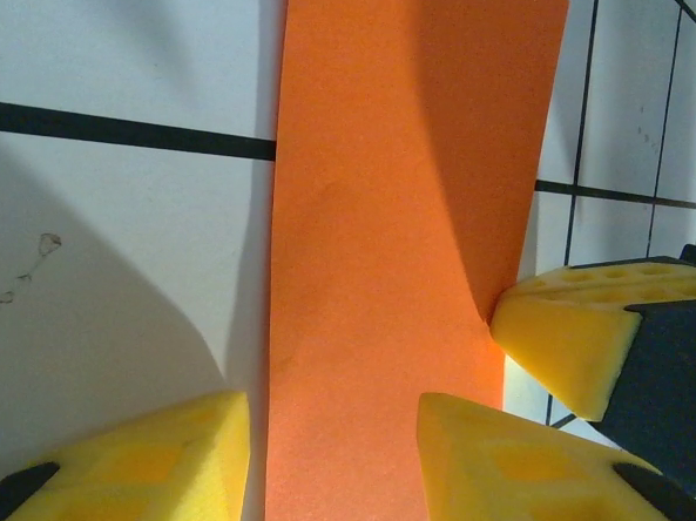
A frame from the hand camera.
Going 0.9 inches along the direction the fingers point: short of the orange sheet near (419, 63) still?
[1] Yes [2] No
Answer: 1
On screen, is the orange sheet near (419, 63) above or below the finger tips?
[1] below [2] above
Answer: 2
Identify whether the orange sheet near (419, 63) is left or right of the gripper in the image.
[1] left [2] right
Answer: 2
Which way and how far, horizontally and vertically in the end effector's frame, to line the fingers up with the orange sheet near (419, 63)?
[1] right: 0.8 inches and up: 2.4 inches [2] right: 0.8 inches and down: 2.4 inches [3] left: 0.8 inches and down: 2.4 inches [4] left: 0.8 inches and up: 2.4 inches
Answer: 1
